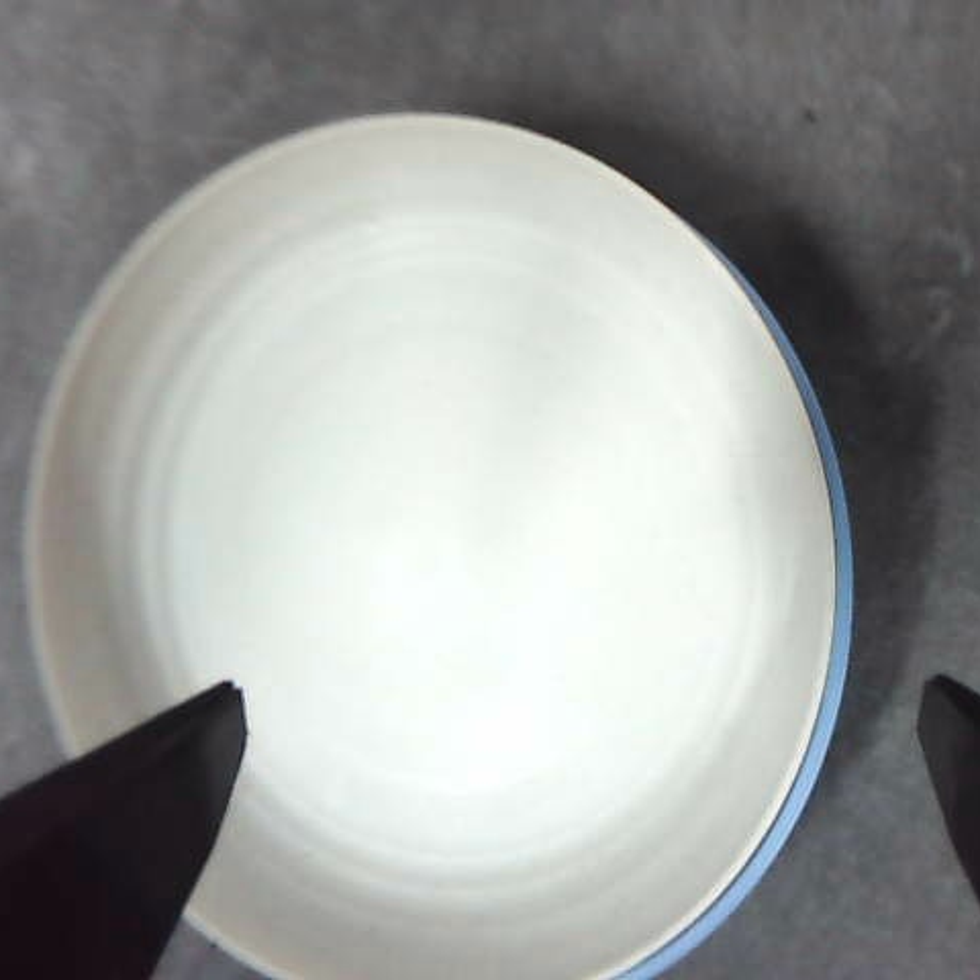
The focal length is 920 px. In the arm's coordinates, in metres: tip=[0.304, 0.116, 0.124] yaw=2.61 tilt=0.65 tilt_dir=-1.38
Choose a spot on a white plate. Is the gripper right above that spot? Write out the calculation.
White plate: at (444, 552)
Where the gripper would land: (759, 663)
Error right in the picture ≈ -0.082 m
Error up in the picture ≈ 0.024 m
Picture right, in the arm's axes = (cos(yaw), sin(yaw)) = (cos(2.61), sin(2.61)) = (-0.862, 0.507)
Picture up, in the arm's axes = (-sin(yaw), cos(yaw)) = (-0.507, -0.862)
Move = error right × picture right + error up × picture up = -0.082 × (-0.862, 0.507) + 0.024 × (-0.507, -0.862) = (0.059, -0.062) m
Goal = tip + move = (0.304, 0.116) + (0.059, -0.062) = (0.363, 0.054) m
Length of the move = √(0.059² + (-0.062)²) = 0.086 m
Lined up (within 0.02 m)? 0.086 ≥ 0.02, so no
